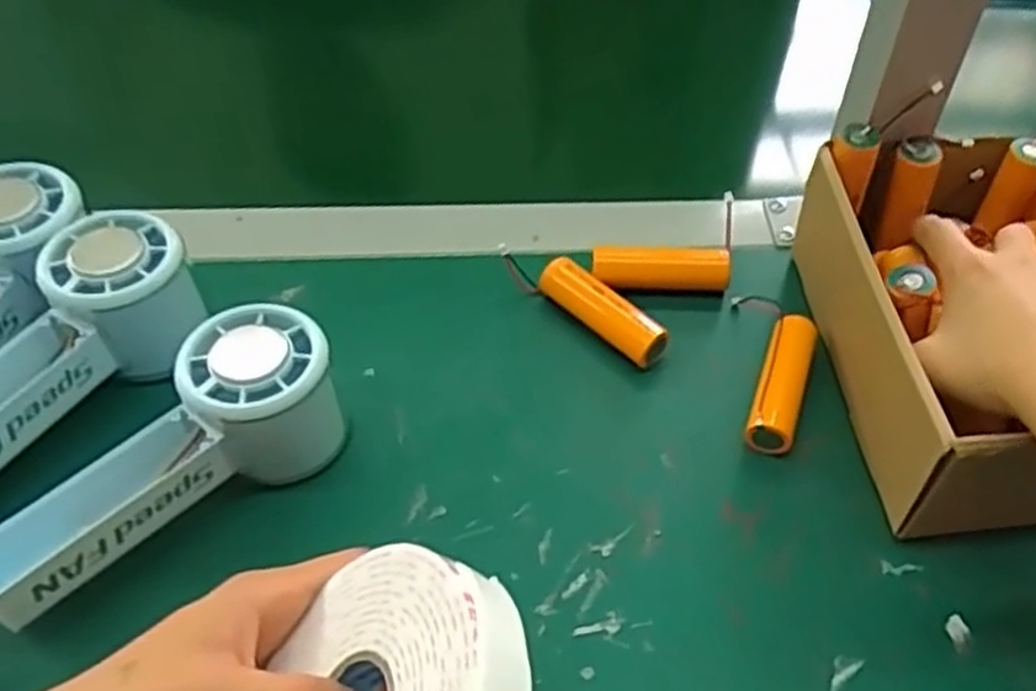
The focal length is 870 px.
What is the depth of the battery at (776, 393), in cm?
42.1
